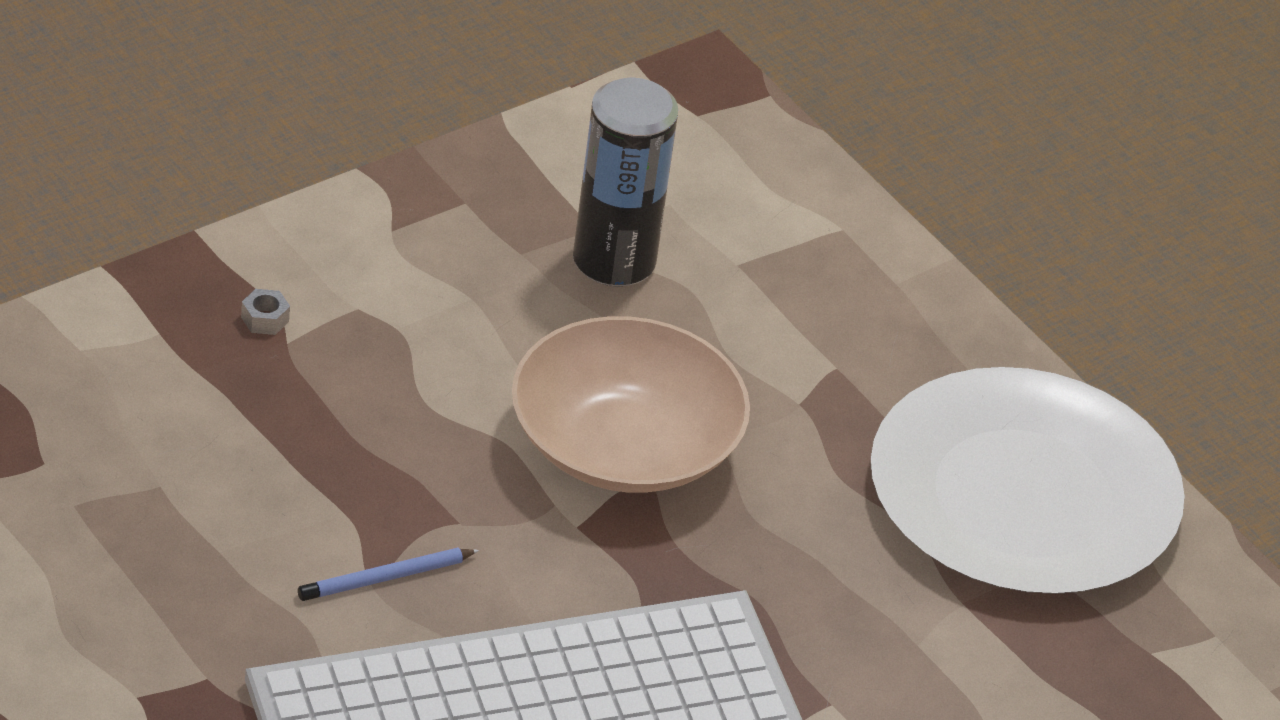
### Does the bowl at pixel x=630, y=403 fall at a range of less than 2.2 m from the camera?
No

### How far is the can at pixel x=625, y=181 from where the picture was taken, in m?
2.8

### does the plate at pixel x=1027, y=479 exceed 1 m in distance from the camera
Yes

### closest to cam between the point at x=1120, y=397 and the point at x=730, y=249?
point at x=730, y=249

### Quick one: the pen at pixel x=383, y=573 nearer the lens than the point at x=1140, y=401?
Yes

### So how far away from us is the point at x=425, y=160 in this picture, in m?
3.0

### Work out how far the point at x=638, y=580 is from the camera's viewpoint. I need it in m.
2.7

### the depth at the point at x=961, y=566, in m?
2.7

